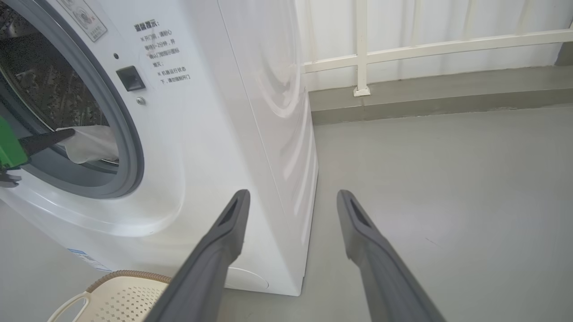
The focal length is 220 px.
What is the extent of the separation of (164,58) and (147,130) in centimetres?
10.7

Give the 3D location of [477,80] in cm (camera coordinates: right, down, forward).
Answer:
(85.1, -44.3, 93.6)

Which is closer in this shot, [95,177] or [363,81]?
[95,177]

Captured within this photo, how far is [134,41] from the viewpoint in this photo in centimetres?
16.8

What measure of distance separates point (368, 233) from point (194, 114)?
18.7 cm

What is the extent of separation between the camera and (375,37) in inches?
37.96

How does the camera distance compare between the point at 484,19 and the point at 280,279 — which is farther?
the point at 484,19

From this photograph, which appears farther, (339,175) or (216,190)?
(339,175)

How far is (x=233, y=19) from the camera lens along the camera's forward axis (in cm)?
21.0

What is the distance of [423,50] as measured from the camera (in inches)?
36.32

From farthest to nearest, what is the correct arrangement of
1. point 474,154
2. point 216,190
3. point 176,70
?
1. point 474,154
2. point 216,190
3. point 176,70

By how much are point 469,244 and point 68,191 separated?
0.822 meters

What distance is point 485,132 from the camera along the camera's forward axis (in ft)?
2.512

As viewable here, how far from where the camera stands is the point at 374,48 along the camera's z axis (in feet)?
3.252

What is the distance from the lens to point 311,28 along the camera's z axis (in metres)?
0.975

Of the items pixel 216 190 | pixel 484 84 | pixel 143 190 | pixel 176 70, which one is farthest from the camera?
pixel 484 84

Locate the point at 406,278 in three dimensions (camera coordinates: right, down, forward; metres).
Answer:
(0.034, 0.028, 0.061)

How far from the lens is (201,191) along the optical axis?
0.273 m

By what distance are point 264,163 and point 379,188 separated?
0.511 m

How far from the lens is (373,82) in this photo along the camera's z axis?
1150 millimetres

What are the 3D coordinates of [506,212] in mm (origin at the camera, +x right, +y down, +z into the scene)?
(545, 80, 518)

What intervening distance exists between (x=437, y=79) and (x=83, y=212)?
4.553ft

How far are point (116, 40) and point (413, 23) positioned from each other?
1113 mm
